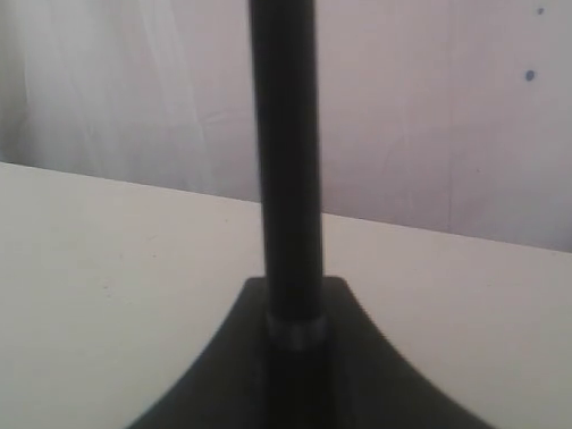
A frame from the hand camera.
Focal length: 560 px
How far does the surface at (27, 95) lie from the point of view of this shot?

It's roughly 101.7 cm from the lens.

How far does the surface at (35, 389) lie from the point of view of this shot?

It's roughly 47.1 cm from the lens.

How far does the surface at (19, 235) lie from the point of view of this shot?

It's roughly 72.0 cm from the lens.

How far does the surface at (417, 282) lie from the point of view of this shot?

It's roughly 53.1 cm from the lens.

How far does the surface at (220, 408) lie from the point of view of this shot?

It's roughly 7.6 cm from the lens.

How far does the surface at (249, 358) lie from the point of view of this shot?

It's roughly 9.0 cm from the lens.

